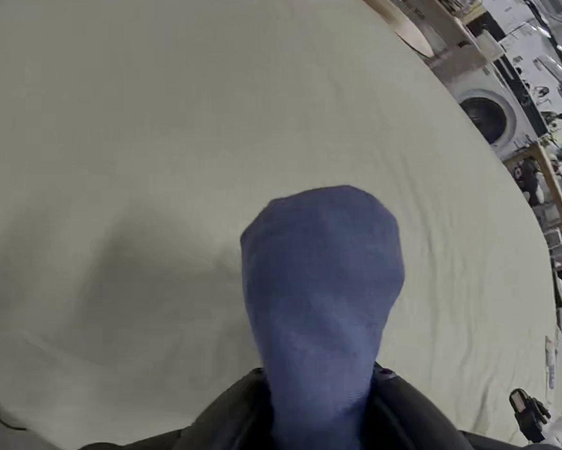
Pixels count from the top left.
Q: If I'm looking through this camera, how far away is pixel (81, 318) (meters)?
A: ~0.152 meters
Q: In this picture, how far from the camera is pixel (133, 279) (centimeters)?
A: ~17.9 centimeters
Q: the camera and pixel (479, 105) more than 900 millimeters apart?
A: Yes
